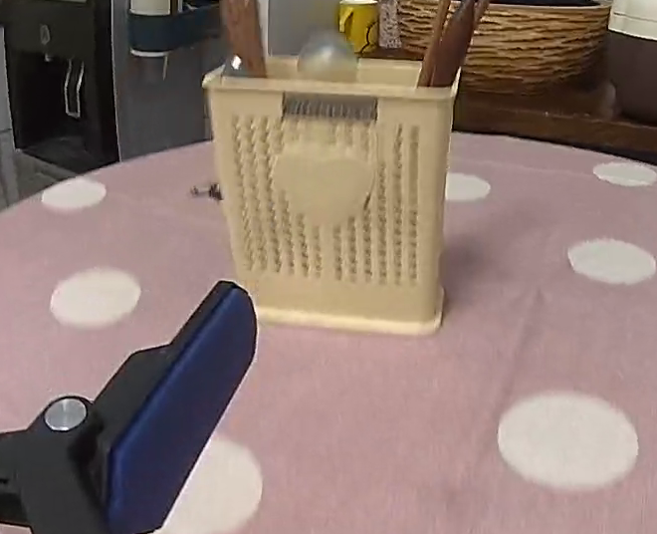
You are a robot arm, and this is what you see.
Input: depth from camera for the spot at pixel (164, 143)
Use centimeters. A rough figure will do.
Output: About 113cm.
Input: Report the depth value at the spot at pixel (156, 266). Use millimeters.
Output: Estimated at 461mm.
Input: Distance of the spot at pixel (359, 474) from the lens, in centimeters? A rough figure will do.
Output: I'd say 28cm.
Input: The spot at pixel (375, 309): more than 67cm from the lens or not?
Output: no
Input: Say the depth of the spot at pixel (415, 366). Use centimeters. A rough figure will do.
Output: I'd say 35cm.
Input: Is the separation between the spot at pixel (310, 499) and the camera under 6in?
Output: no
